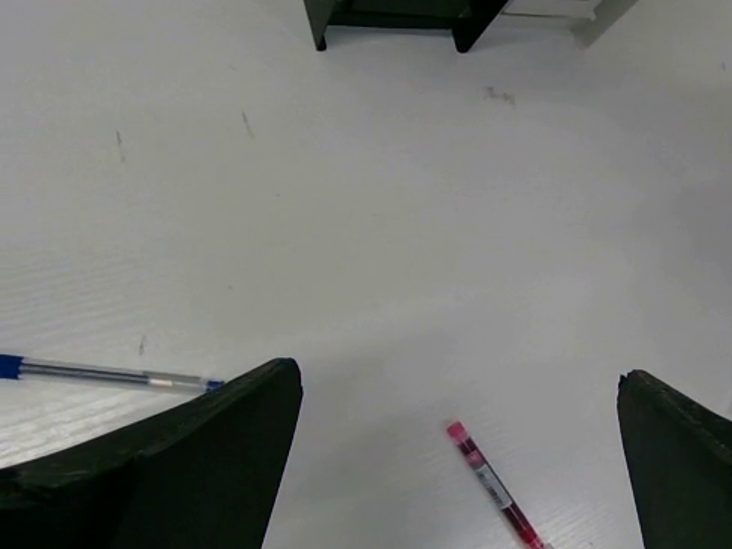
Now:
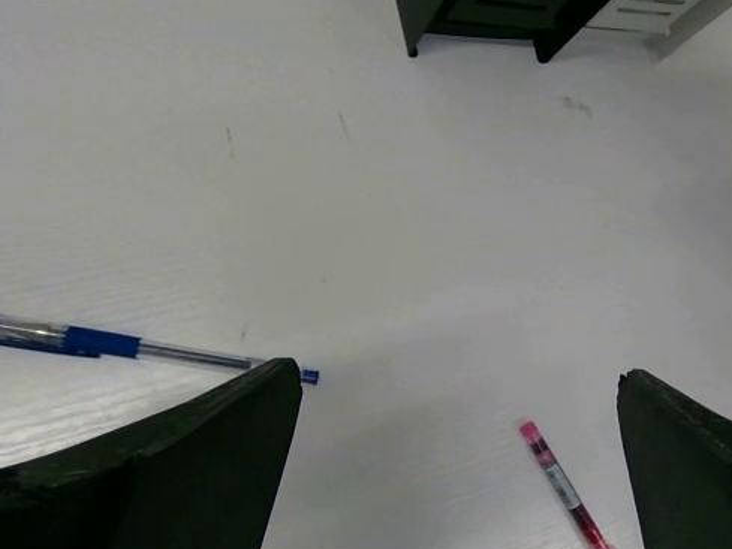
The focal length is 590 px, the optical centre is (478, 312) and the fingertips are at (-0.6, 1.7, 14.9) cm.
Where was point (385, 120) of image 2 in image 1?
[292, 118]
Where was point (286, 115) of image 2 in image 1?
[182, 117]
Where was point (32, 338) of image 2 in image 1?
out of view
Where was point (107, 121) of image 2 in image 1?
out of view
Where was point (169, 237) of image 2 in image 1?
[55, 248]
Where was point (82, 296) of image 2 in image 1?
out of view
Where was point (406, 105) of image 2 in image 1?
[315, 101]
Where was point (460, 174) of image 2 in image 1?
[376, 172]
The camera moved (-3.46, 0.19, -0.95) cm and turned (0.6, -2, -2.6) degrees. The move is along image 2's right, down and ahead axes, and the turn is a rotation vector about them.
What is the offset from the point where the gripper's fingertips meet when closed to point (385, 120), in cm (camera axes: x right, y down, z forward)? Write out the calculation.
Same point in image 1: (292, 118)
Lens distortion: small
With the camera's turn undone = (292, 118) rotated by (-0.6, 2, 2.6) degrees = (324, 119)
Shift in x = 324 - 385 = -61 px
Pixels from centre = 324 - 478 = -154 px
Depth = (focal length * move right - pixels from centre * move ahead) / shift = (590 * (-3.46) - (-154) * (-0.95)) / (-61) = (-2041.4 - 146.3) / (-61) = -2187.7 / (-61) = 35.9 cm
Right of the camera = (x - centre x) * depth / focal length = (385 - 478) * 35.9 / 590 = -5.7 cm
Down from the camera = (y - centre y) * depth / focal length = (120 - 312) * 35.9 / 590 = -11.7 cm
From the fingertips = (right, down, depth) - fingertips = (-5.7, -11.7, 35.9) - (-0.6, 1.7, 14.9) = (-5.1, -13.4, 21.0) cm
Would the fingertips close on that exact spot? no
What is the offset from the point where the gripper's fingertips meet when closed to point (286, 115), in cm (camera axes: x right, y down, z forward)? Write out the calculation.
Same point in image 1: (182, 117)
Lens distortion: small
With the camera's turn undone = (182, 117) rotated by (-0.6, 2, 2.6) degrees = (217, 114)
Shift in x = 217 - 286 = -69 px
Pixels from centre = 217 - 478 = -261 px
Depth = (focal length * move right - pixels from centre * move ahead) / shift = (590 * (-3.46) - (-261) * (-0.95)) / (-69) = (-2041.4 - 247.95) / (-69) = -2289.35 / (-69) = 33.2 cm
Right of the camera = (x - centre x) * depth / focal length = (286 - 478) * 33.2 / 590 = -10.8 cm
Down from the camera = (y - centre y) * depth / focal length = (115 - 312) * 33.2 / 590 = -11.1 cm
From the fingertips = (right, down, depth) - fingertips = (-10.8, -11.1, 33.2) - (-0.6, 1.7, 14.9) = (-10.2, -12.8, 18.3) cm
Would the fingertips close on that exact spot? no
